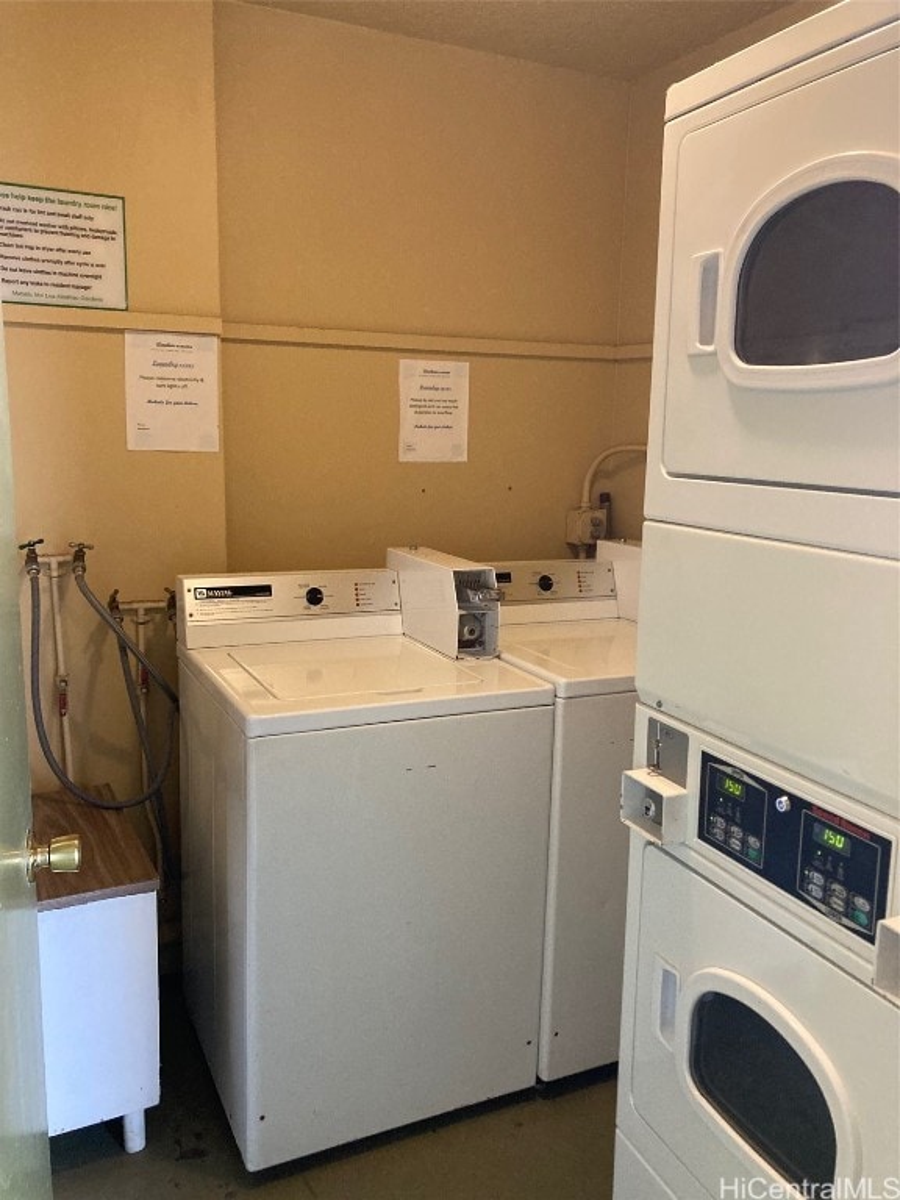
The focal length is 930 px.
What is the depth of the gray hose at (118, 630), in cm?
216.0
